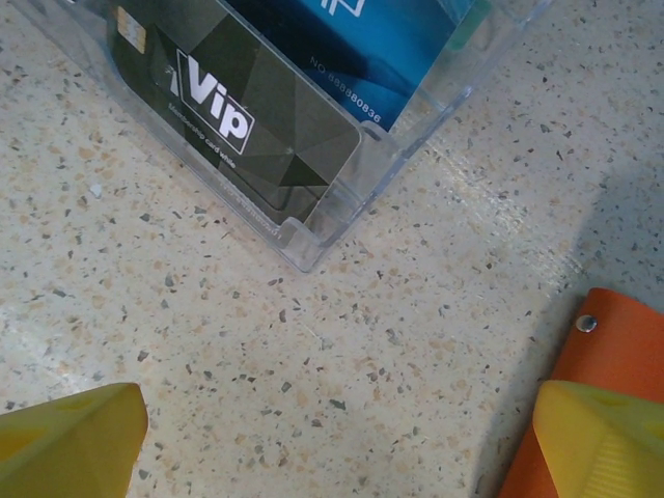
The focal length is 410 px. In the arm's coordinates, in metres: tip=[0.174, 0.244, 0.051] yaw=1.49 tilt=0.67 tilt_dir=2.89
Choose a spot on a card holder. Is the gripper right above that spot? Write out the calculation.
Card holder: at (612, 353)
Where the gripper would land: (323, 383)
Gap right in the picture ≈ 0.094 m
Gap up in the picture ≈ 0.008 m
Picture right, in the arm's axes = (cos(yaw), sin(yaw)) = (cos(1.49), sin(1.49)) = (0.081, 0.997)
Picture up, in the arm's axes = (-sin(yaw), cos(yaw)) = (-0.997, 0.081)
Move = gap right × picture right + gap up × picture up = 0.094 × (0.081, 0.997) + 0.008 × (-0.997, 0.081) = (0.000, 0.094) m
New position = tip + move = (0.174, 0.244) + (0.000, 0.094) = (0.174, 0.338) m
Distance to move = √(0.000² + 0.094²) = 0.094 m
Lined up (within 0.02 m)? 0.094 ≥ 0.02, so no
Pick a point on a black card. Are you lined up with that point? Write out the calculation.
Black card: at (239, 114)
Where the gripper would land: (323, 383)
Gap right in the picture ≈ -0.026 m
Gap up in the picture ≈ 0.076 m
Picture right, in the arm's axes = (cos(yaw), sin(yaw)) = (cos(1.49), sin(1.49)) = (0.081, 0.997)
Picture up, in the arm's axes = (-sin(yaw), cos(yaw)) = (-0.997, 0.081)
Move = gap right × picture right + gap up × picture up = -0.026 × (0.081, 0.997) + 0.076 × (-0.997, 0.081) = (-0.078, -0.020) m
New position = tip + move = (0.174, 0.244) + (-0.078, -0.020) = (0.096, 0.224) m
Distance to move = √((-0.078)² + (-0.020)²) = 0.081 m
Lined up (within 0.02 m)? 0.081 ≥ 0.02, so no
